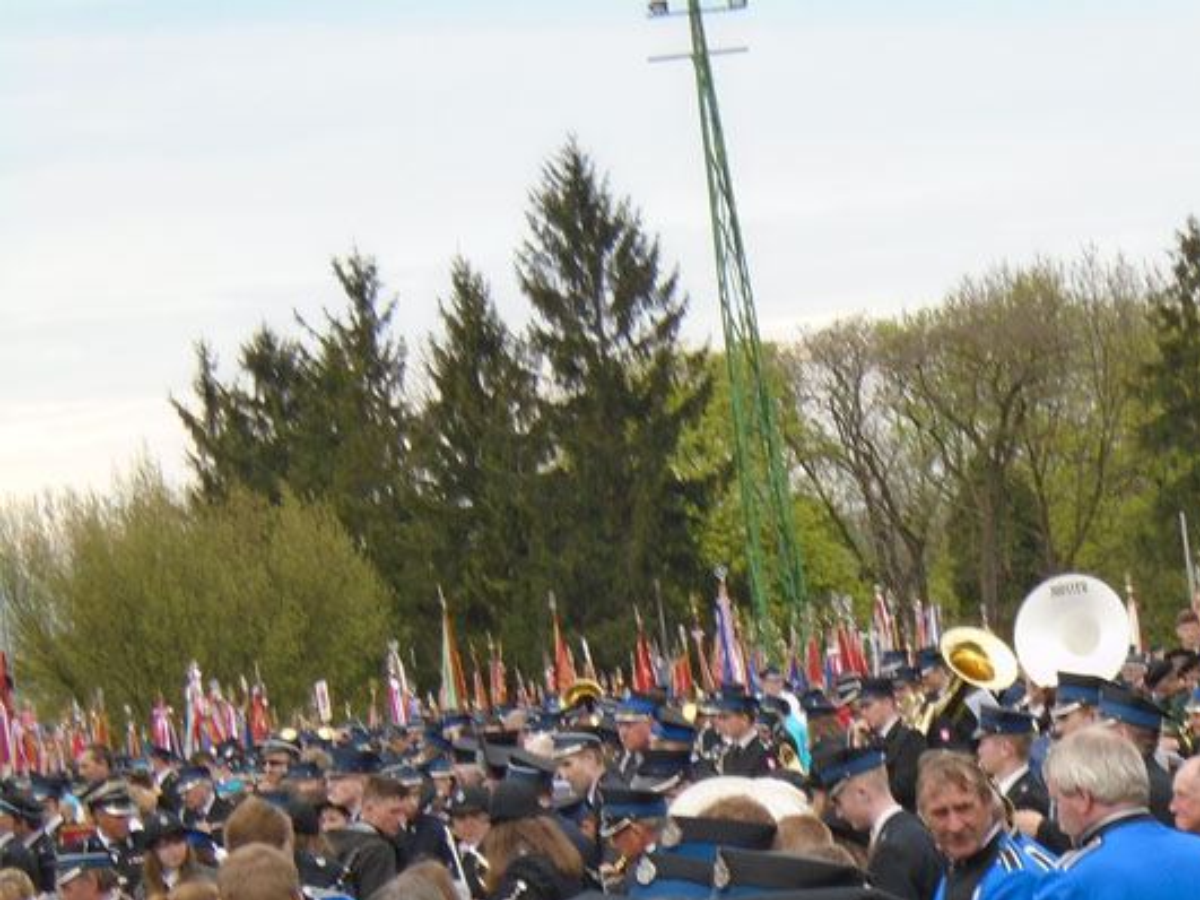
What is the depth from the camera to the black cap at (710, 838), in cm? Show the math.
Opposite edges: (663, 837), (773, 846)
Real size parallel to the image plane ≈ 15.7 cm
Size in pixels = √((773 - 663)² + (846 - 837)²) = 110 px
Focal length ≈ 5280 px
Depth = focal length · real size / size in pixels = 5280 · 15.7 / 110 = 753.6 cm
